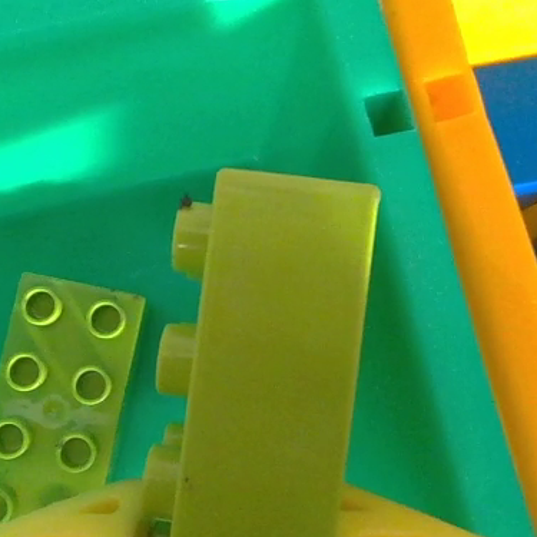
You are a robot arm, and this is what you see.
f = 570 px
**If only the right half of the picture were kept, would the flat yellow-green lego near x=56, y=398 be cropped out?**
Yes

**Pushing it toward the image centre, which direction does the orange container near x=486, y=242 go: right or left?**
Left

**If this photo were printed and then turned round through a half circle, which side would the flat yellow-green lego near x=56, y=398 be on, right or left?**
Right

